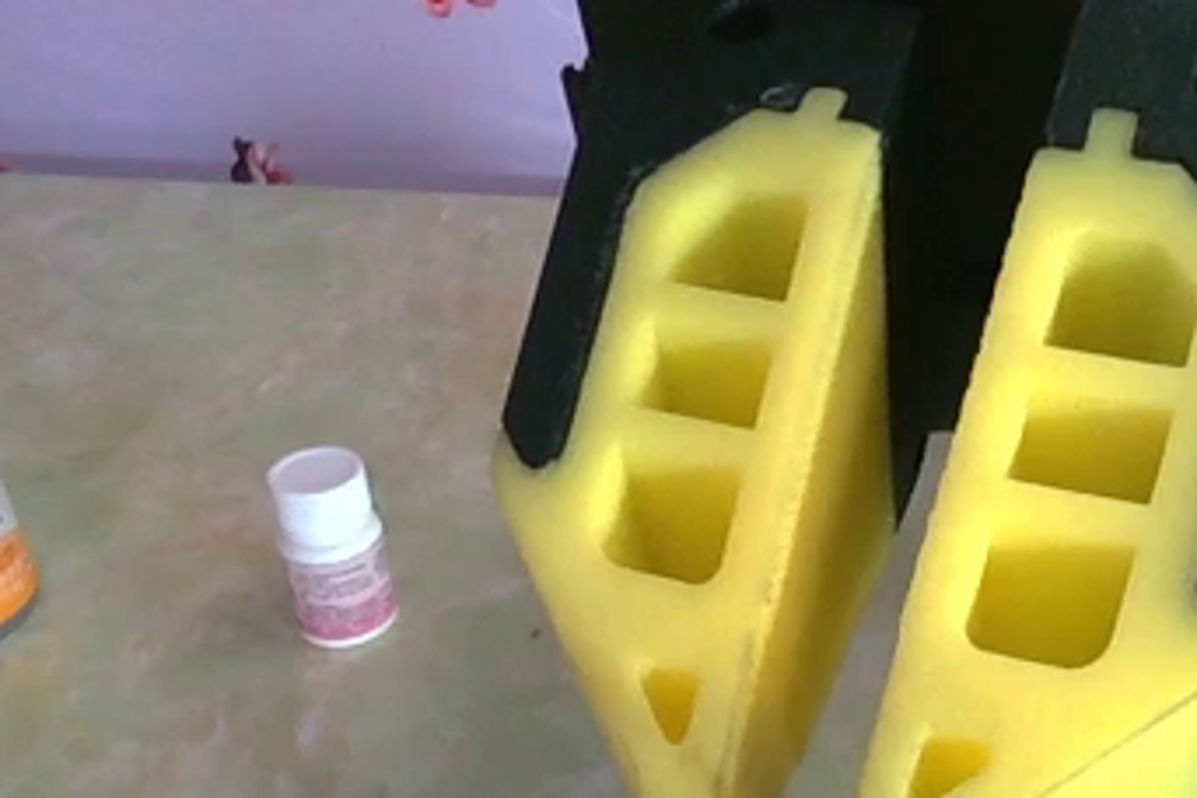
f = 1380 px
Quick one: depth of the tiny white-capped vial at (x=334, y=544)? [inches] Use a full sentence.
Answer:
The tiny white-capped vial at (x=334, y=544) lies at roughly 14.6 in from the camera.
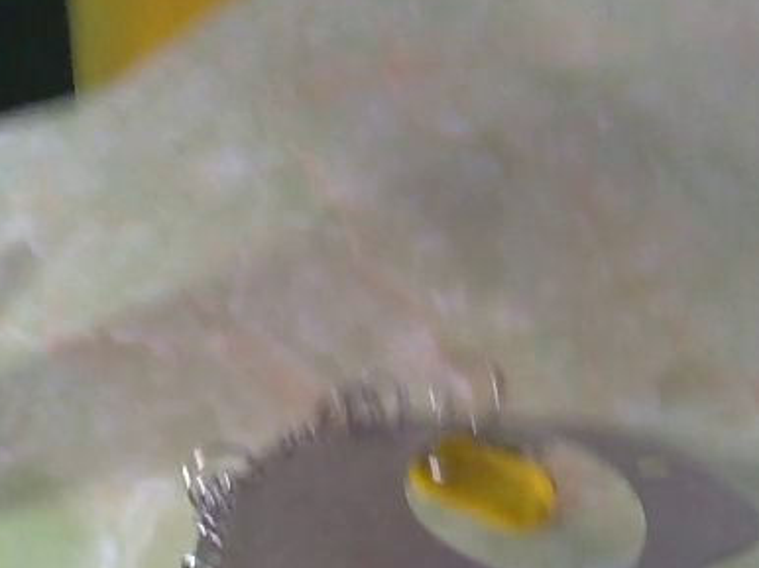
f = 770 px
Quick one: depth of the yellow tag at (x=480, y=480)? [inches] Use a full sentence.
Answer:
The yellow tag at (x=480, y=480) lies at roughly 9.7 in from the camera.
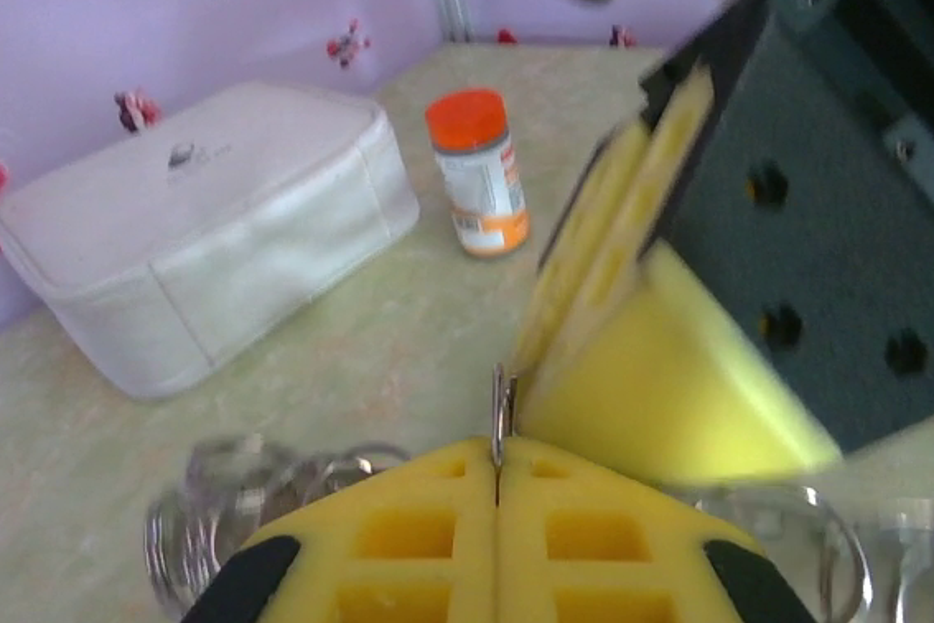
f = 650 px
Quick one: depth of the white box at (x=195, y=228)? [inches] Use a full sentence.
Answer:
The white box at (x=195, y=228) lies at roughly 15.7 in from the camera.
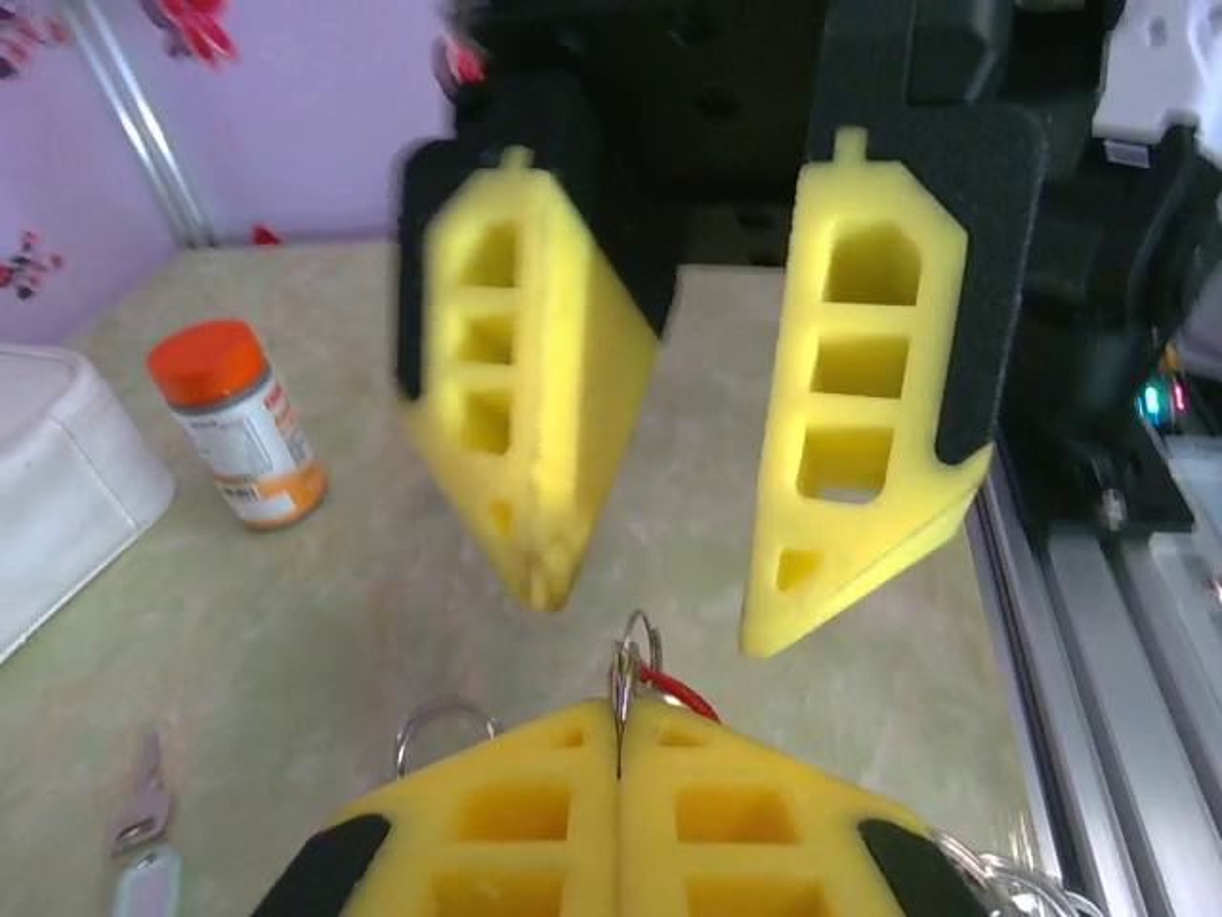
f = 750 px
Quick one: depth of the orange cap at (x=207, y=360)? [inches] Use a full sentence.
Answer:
The orange cap at (x=207, y=360) lies at roughly 14.2 in from the camera.
